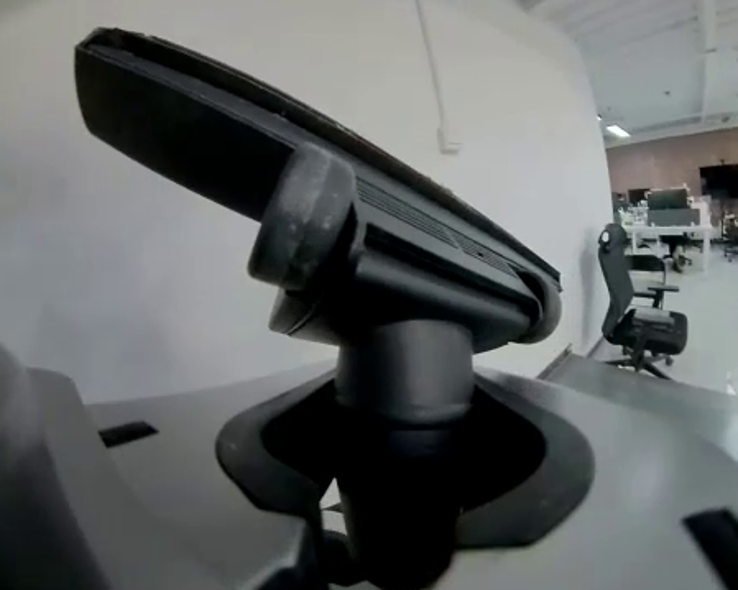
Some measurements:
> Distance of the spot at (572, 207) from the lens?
116.8 cm
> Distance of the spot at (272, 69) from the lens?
51.4 cm
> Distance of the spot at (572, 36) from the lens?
100.4 cm
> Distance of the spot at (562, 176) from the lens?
108.6 cm
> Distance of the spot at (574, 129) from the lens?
109.8 cm
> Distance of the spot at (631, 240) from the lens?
251.1 cm
